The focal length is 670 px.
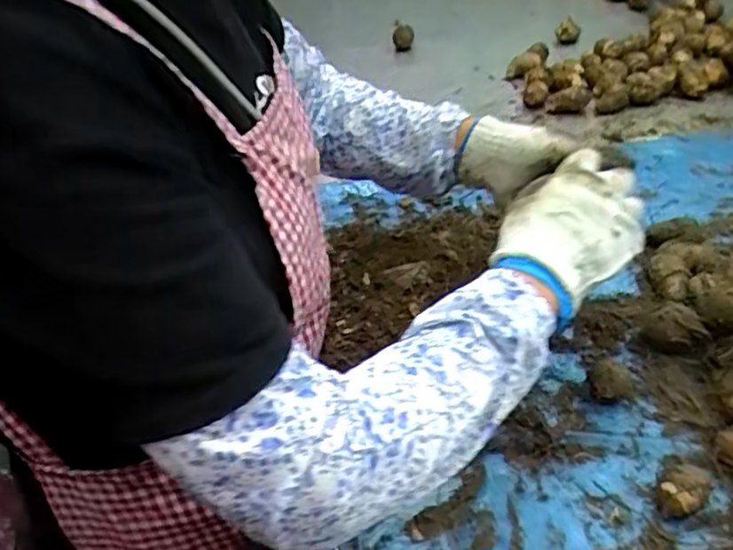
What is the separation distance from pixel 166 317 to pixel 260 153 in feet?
0.50

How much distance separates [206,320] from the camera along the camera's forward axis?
32.1cm

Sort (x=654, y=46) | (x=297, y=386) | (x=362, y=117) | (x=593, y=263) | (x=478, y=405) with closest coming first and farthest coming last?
(x=297, y=386) → (x=478, y=405) → (x=593, y=263) → (x=362, y=117) → (x=654, y=46)

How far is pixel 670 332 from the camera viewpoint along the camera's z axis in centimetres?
61.5

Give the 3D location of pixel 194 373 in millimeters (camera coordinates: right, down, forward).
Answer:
(-82, 47, 321)

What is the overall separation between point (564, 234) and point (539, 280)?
4.7 centimetres

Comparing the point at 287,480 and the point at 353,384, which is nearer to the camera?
the point at 287,480

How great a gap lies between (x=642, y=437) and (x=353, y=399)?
0.31m

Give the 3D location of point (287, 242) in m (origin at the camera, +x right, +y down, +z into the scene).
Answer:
(-0.052, -0.021, 0.442)

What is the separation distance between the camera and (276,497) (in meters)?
0.34

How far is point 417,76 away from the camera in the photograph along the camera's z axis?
1.27 meters

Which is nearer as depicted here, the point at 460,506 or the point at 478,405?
the point at 478,405

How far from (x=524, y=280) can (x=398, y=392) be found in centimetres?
13.0

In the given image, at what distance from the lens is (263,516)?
1.154ft

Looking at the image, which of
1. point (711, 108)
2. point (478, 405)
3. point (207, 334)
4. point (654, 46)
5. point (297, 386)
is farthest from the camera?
point (654, 46)

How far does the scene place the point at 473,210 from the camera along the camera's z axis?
2.749 ft

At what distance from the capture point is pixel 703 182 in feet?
2.74

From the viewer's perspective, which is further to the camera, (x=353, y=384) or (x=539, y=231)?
(x=539, y=231)

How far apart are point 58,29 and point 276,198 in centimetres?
17.0

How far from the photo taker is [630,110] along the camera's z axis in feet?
3.25

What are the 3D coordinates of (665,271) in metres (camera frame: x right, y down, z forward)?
(0.301, -0.003, 0.677)

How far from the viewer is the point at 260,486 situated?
344 mm

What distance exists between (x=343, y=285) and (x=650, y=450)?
339 mm
